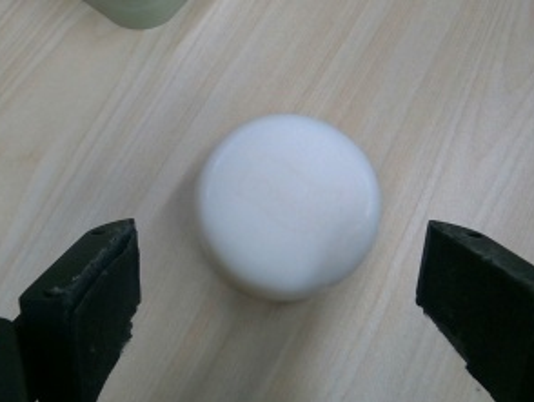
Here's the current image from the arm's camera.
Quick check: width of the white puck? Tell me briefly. 6.1 centimeters, roughly.
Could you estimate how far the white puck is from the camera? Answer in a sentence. It's roughly 13.0 centimeters from the lens.
